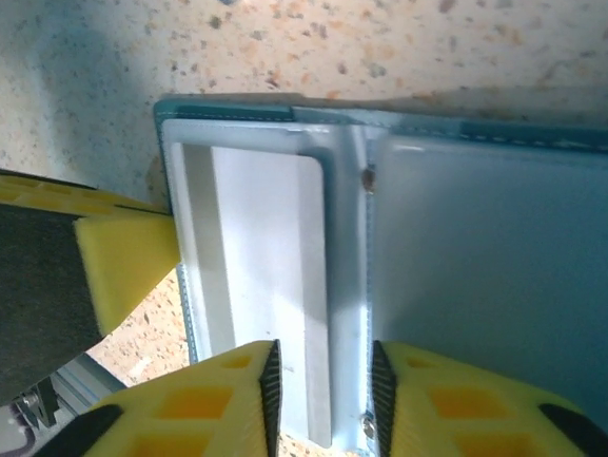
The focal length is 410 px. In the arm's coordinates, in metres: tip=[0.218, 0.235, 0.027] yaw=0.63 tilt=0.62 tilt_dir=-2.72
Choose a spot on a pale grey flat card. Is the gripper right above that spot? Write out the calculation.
Pale grey flat card: at (268, 268)
Going straight down, the gripper lands at: (354, 334)
Gap right in the image ≈ -0.026 m
Gap up in the image ≈ 0.012 m
Image right, in the arm's axes = (cos(yaw), sin(yaw)) = (cos(0.63), sin(0.63)) = (0.808, 0.589)
Image up, in the arm's axes = (-sin(yaw), cos(yaw)) = (-0.589, 0.808)
Move = gap right × image right + gap up × image up = -0.026 × (0.808, 0.589) + 0.012 × (-0.589, 0.808) = (-0.028, -0.006) m
New position = tip + move = (0.218, 0.235) + (-0.028, -0.006) = (0.190, 0.229) m
Distance to move = √((-0.028)² + (-0.006)²) = 0.029 m
Lined up (within 0.02 m)? 0.029 ≥ 0.02, so no
